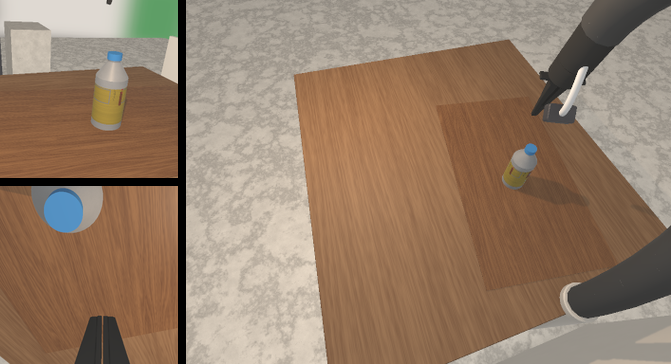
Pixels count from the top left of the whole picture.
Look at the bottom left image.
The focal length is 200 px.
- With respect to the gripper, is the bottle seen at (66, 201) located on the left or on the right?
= left
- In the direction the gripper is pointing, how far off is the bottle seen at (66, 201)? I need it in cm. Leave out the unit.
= 8.0
